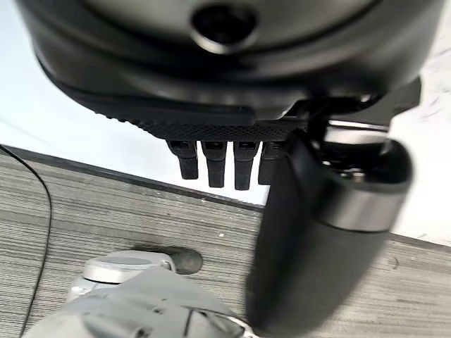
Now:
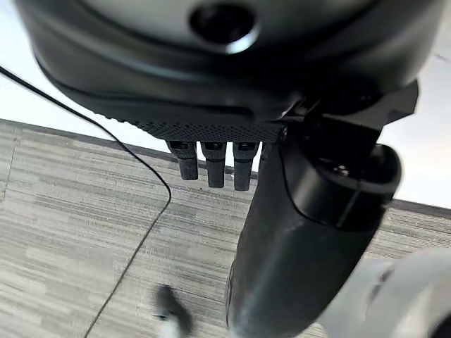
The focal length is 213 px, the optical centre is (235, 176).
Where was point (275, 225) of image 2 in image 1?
on the gripper
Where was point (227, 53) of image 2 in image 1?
moved
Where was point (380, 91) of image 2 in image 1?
on the gripper
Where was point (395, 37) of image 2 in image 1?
on the gripper
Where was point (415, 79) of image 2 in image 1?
on the gripper
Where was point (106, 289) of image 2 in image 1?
out of view
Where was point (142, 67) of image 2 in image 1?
on the gripper
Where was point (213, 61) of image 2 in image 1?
on the gripper
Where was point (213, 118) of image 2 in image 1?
on the gripper
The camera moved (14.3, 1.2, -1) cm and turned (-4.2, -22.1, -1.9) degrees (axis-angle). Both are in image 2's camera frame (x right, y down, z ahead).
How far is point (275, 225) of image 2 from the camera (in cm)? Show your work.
In image 1: it moves with the camera, so can't triangulate
Depth ≈ 5.6 cm
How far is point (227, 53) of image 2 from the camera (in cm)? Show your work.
In image 1: it moved, so can't triangulate
Depth ≈ 3.9 cm
